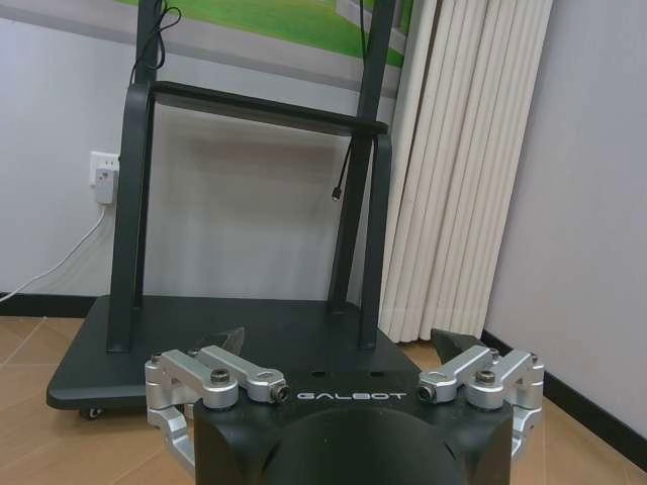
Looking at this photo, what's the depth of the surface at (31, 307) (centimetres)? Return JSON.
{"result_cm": 99}

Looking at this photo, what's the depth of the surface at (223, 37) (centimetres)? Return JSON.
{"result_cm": 97}

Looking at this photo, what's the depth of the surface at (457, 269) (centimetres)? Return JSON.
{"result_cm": 113}

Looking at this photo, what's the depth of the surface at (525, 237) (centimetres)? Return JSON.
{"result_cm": 110}

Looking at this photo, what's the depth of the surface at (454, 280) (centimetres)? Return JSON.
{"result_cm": 113}

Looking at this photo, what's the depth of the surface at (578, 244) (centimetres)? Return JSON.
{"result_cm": 95}

